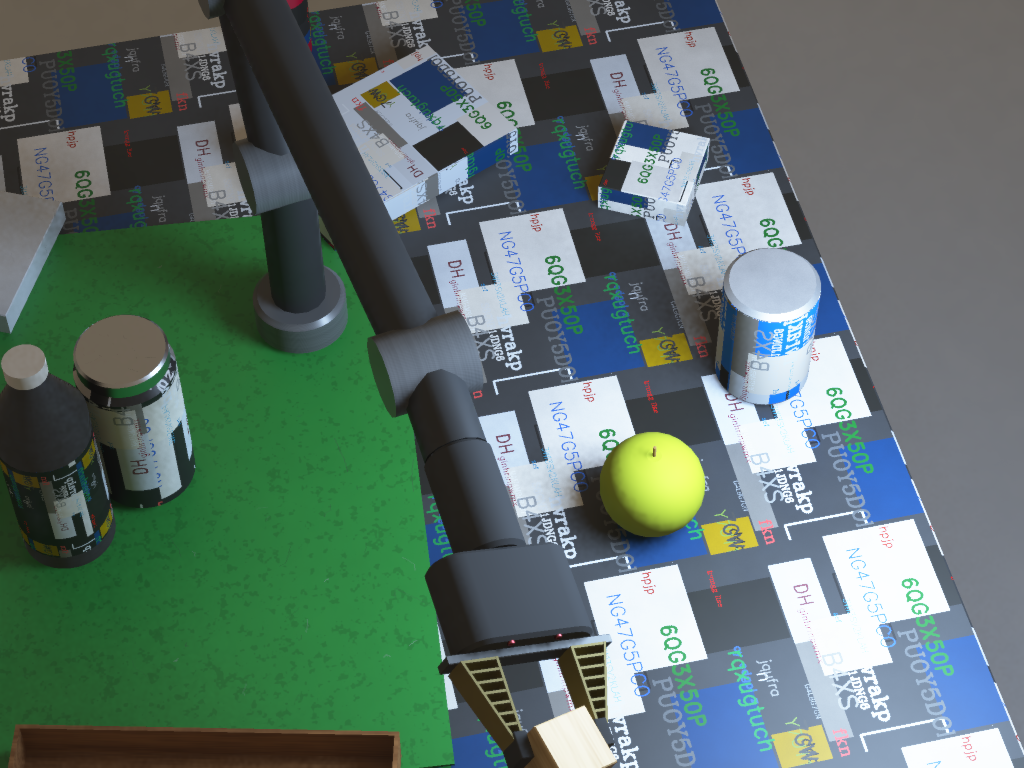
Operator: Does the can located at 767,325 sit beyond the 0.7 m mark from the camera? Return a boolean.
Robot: True
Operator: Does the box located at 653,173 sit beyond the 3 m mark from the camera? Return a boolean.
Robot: False
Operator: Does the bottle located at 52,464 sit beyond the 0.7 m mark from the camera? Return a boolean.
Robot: True
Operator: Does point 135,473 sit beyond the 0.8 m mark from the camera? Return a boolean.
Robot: True
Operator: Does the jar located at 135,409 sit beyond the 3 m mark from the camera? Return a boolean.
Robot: False
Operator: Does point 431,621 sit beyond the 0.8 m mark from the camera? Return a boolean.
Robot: True
